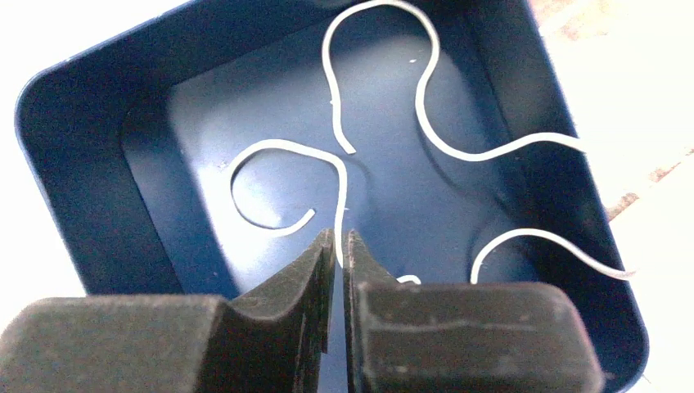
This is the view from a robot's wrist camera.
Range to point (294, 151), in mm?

It's 178 mm away.

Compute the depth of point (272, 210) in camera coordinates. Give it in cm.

Roughly 18.1 cm.

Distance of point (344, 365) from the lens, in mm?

I'd estimate 185 mm.

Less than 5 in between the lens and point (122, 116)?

no

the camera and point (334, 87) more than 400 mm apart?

no

